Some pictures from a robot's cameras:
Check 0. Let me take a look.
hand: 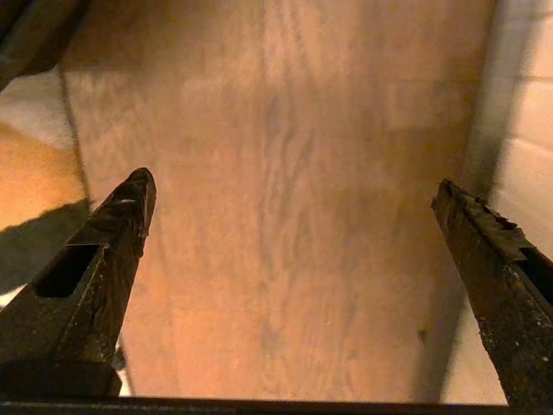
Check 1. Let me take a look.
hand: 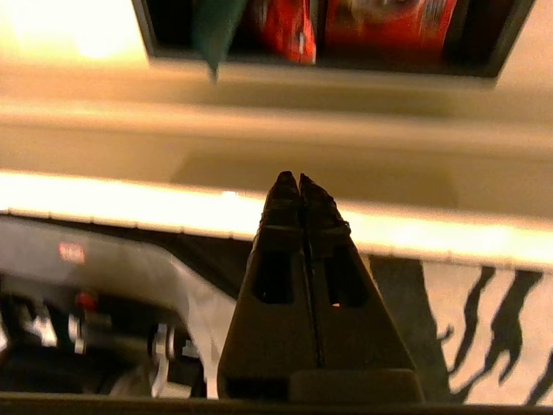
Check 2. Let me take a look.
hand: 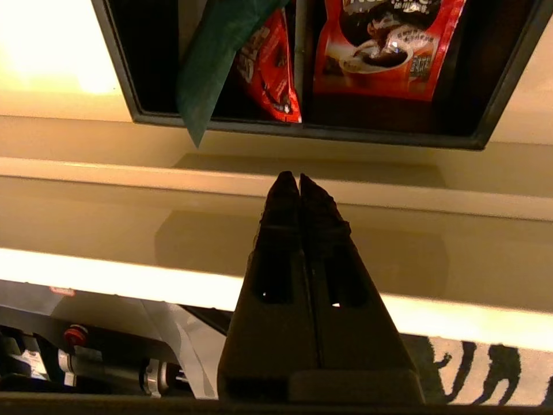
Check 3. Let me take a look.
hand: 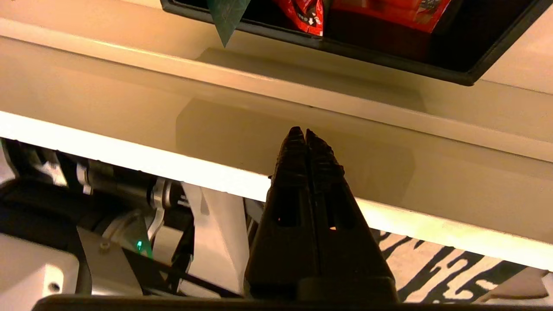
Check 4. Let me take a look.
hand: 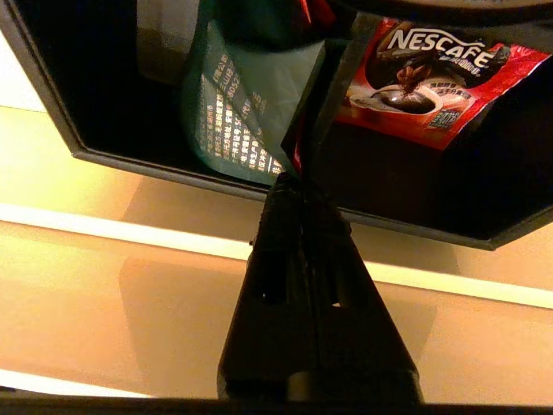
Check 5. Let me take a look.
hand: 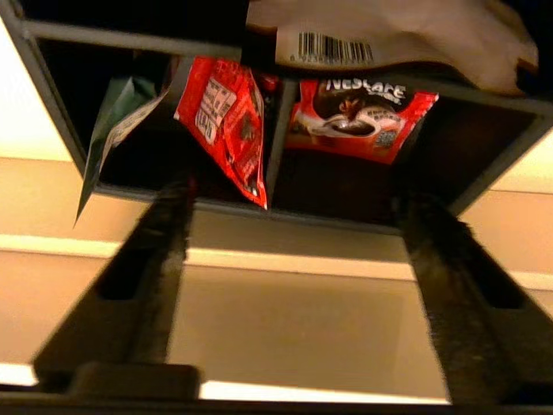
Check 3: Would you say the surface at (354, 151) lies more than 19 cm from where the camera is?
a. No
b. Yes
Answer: a
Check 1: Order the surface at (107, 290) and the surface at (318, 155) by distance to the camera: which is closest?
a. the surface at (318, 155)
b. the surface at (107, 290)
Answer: a
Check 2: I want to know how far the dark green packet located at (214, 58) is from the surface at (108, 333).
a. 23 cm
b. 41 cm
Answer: b
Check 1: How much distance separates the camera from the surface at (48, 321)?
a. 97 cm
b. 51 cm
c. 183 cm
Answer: b
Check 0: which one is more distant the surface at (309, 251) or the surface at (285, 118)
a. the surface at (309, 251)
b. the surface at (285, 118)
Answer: a
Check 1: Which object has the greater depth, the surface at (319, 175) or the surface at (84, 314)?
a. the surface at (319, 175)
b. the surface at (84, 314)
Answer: b
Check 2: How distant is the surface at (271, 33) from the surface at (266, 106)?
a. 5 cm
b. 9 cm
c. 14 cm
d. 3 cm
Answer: d
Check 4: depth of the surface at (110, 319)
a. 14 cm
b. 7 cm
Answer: a
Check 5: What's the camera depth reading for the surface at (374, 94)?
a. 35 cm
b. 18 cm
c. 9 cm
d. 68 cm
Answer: b
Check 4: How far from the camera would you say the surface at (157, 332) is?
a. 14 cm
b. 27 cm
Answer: a
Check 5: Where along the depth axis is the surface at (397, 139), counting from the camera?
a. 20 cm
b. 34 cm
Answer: a
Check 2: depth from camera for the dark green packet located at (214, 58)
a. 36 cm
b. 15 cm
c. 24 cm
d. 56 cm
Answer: b
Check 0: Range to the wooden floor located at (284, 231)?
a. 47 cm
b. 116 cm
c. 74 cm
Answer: a
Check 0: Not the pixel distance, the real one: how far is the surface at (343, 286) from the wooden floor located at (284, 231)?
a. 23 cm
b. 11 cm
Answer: b
